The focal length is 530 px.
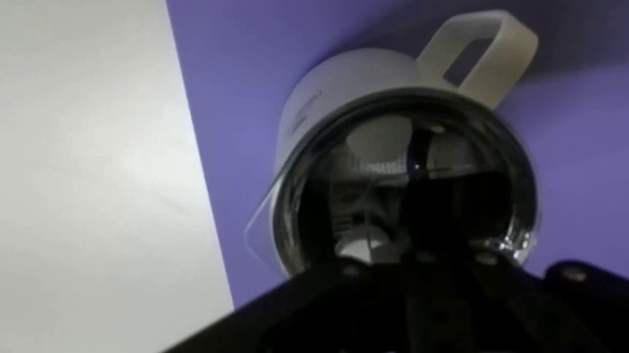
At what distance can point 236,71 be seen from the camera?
25.4cm

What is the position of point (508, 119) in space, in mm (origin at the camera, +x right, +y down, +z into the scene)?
(93, -27, 254)

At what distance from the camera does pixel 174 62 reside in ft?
0.842

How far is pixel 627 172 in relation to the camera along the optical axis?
26.0cm

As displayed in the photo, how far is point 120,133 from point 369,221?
157 millimetres

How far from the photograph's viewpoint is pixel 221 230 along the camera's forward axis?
0.931 feet

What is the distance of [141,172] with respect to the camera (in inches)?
10.90

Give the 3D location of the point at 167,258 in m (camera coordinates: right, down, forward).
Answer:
(-0.080, 0.045, 0.294)

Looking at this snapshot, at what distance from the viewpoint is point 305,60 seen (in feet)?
0.820

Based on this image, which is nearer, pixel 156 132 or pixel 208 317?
pixel 156 132

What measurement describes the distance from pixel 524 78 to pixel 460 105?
113mm

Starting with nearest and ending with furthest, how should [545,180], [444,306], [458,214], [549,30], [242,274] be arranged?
[444,306]
[458,214]
[549,30]
[545,180]
[242,274]

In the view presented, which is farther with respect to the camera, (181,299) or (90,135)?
(181,299)

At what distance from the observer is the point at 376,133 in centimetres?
16.4

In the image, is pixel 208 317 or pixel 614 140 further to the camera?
pixel 208 317

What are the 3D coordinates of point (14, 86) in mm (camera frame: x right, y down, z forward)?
(-145, -44, 264)

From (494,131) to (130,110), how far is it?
7.18 inches

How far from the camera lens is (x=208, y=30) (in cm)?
24.8

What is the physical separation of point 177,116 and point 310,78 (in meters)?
0.073

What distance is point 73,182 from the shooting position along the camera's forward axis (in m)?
0.280

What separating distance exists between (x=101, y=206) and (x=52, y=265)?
0.048 m

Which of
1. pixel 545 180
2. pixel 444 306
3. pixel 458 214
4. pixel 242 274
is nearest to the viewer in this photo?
pixel 444 306

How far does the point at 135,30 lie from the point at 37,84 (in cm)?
5.7
